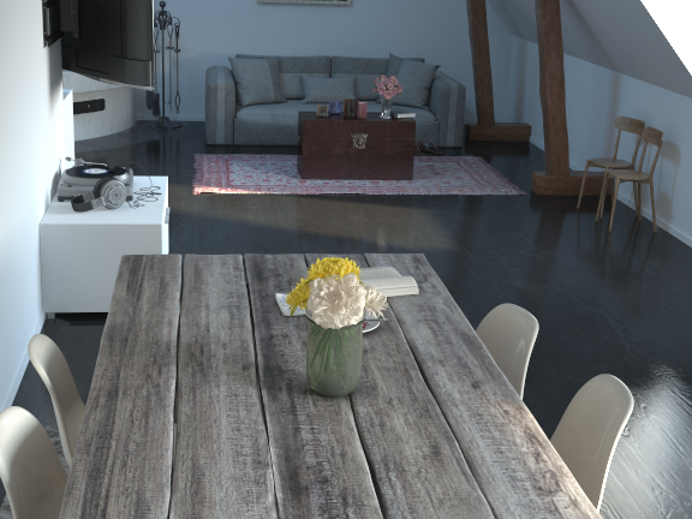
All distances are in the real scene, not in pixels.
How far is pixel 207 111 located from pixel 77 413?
22.2ft

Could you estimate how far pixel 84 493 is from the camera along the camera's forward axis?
227 cm

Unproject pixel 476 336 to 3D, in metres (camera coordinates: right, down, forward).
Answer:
(0.39, 0.23, 3.25)

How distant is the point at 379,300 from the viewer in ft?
8.92

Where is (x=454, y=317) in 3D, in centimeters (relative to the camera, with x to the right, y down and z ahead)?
(34, 18, 340)

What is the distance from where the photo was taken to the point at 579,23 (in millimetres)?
8356

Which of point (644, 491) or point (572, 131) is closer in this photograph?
point (644, 491)

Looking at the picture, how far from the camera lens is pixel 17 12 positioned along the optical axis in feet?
15.1

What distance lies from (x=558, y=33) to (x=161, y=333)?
5.70 m

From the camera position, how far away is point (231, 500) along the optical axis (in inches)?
89.3

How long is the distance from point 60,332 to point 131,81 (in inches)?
55.4

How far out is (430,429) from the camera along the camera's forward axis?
263 cm

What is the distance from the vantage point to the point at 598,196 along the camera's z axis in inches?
333

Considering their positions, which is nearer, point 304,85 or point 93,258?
point 93,258

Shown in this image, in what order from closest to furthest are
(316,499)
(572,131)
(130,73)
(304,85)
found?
1. (316,499)
2. (130,73)
3. (572,131)
4. (304,85)

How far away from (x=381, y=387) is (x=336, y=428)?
0.28m

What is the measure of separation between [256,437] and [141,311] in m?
0.94

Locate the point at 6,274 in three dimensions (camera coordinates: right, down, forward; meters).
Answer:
(-1.40, 0.06, 4.37)

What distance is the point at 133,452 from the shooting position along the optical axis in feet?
8.06

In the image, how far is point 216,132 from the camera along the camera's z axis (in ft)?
32.1

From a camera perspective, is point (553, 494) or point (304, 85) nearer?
point (553, 494)

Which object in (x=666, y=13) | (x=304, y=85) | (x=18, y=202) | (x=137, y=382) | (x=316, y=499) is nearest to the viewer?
(x=316, y=499)

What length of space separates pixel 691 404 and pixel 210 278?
233cm
